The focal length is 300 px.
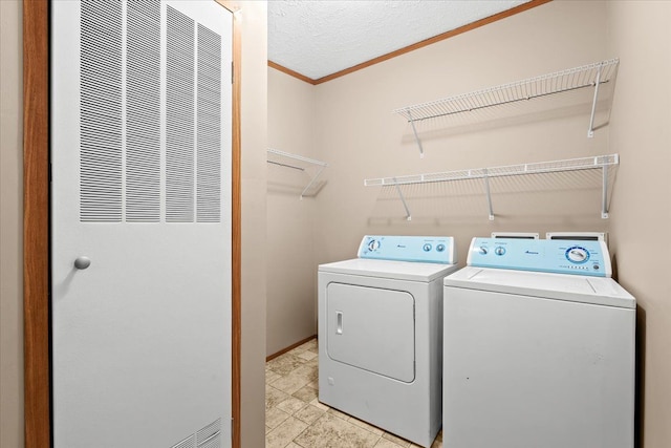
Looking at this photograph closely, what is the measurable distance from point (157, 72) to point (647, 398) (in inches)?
80.1

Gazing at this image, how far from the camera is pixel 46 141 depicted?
78 cm

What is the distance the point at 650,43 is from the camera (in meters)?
1.02

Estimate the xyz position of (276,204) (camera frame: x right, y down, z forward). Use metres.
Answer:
(-0.54, -0.18, 2.73)

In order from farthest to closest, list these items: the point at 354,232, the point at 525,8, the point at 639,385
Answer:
the point at 354,232
the point at 525,8
the point at 639,385

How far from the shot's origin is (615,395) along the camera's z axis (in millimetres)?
1133

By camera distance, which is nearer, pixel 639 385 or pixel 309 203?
pixel 639 385

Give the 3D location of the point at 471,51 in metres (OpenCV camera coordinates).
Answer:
(1.00, -1.27, 2.22)

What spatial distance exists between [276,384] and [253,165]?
5.74 feet

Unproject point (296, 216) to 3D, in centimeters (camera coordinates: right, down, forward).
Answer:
(-38, -7, 294)

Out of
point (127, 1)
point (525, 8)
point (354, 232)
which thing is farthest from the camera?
point (354, 232)

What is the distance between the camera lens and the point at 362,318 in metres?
1.85

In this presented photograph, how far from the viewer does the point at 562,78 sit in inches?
75.1

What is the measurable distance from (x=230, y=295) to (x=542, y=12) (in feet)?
8.33

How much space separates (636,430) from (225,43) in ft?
7.39

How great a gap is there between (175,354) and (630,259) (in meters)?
1.84

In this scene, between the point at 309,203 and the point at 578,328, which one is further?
the point at 309,203

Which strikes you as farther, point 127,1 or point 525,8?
point 525,8

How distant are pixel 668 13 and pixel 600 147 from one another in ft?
3.77

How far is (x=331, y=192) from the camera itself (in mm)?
3018

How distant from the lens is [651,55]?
1008 millimetres

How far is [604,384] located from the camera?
3.77 feet

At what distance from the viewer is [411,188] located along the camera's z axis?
99.6 inches
